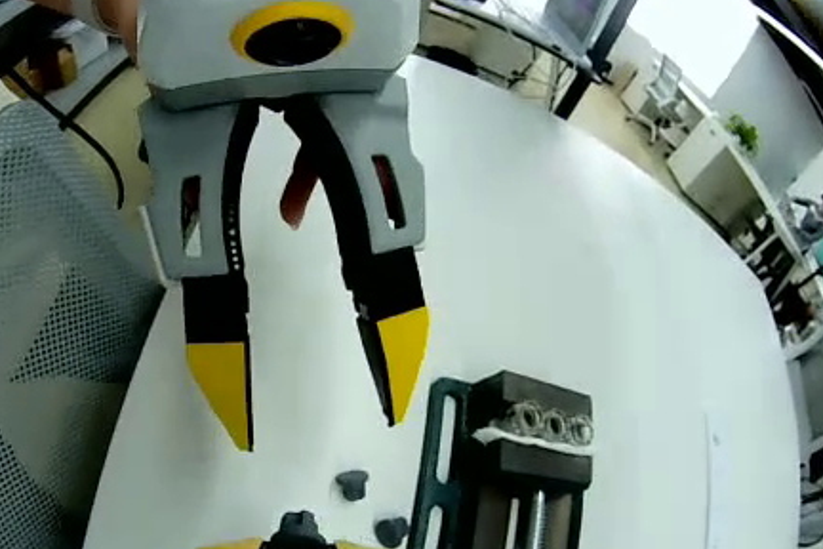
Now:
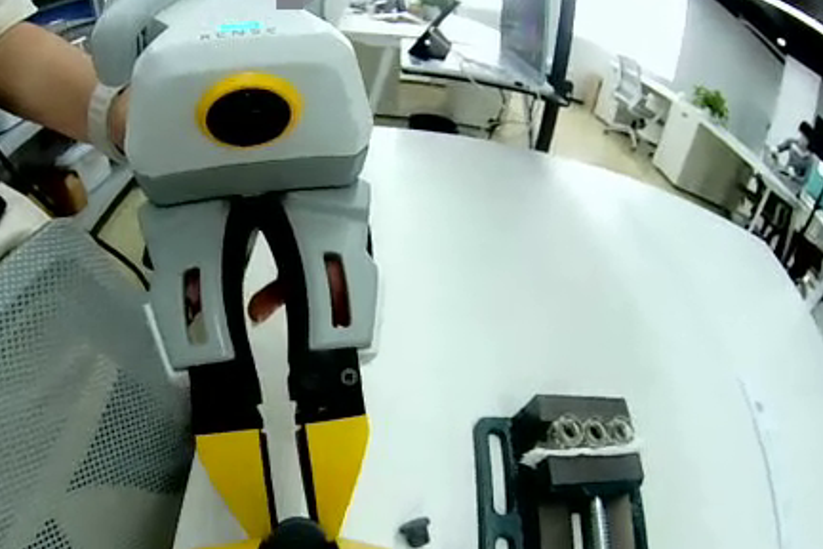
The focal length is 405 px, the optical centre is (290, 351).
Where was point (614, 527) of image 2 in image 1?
[551, 524]
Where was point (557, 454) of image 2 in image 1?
[511, 438]
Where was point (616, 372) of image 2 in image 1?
[586, 363]
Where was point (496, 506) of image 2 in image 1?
[438, 472]
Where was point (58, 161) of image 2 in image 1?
[53, 34]
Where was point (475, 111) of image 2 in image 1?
[501, 59]
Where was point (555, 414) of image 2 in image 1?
[518, 396]
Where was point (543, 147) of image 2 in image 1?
[563, 114]
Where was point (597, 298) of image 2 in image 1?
[585, 282]
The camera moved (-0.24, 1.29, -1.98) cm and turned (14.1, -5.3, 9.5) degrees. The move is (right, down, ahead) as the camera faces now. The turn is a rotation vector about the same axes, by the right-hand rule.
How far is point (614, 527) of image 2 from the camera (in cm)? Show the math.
In image 1: (551, 524)
Lens distortion: too large to triangulate
Depth ≈ 17.1 cm
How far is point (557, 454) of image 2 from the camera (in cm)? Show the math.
In image 1: (511, 438)
Lens distortion: too large to triangulate
Depth ≈ 19.2 cm
